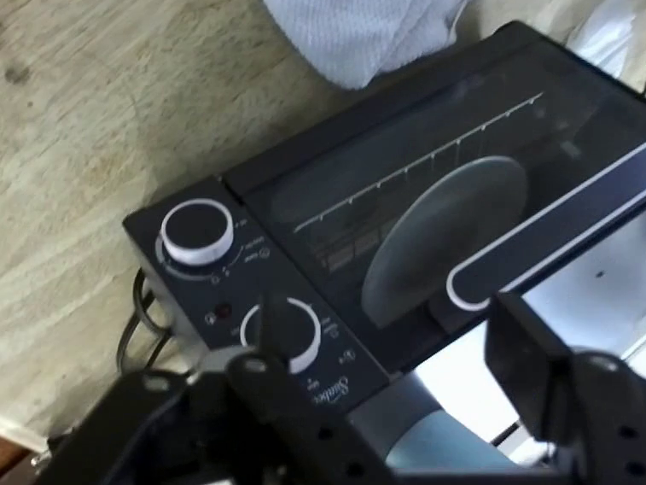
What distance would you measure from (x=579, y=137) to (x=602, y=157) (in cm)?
2.2

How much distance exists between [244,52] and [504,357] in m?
0.292

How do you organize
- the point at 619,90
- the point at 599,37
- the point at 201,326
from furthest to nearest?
the point at 599,37 → the point at 619,90 → the point at 201,326

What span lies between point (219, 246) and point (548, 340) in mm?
242

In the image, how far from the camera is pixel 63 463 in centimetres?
9.2

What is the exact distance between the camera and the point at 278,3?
0.368 metres

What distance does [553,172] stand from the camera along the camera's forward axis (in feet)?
1.391

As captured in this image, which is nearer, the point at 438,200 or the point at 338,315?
the point at 338,315

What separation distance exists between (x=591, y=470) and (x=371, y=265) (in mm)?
287

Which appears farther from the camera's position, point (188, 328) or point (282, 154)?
point (282, 154)

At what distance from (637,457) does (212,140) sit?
0.363 metres

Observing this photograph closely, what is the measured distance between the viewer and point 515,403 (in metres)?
0.155

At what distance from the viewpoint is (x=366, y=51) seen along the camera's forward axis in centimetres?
43.0

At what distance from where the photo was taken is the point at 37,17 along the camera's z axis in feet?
1.006

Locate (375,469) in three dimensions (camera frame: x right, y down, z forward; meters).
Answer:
(0.007, 0.032, 0.088)

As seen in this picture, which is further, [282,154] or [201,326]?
[282,154]

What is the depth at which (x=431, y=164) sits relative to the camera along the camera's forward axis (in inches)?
17.02

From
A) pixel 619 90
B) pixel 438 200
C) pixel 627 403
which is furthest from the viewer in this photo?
pixel 619 90

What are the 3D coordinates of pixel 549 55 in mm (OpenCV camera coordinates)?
(169, -140, 484)

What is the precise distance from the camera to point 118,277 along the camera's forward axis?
1.445 feet

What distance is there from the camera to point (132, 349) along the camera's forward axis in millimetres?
493

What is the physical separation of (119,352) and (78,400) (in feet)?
0.184

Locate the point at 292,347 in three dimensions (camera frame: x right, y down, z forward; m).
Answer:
(-0.016, 0.055, 0.328)
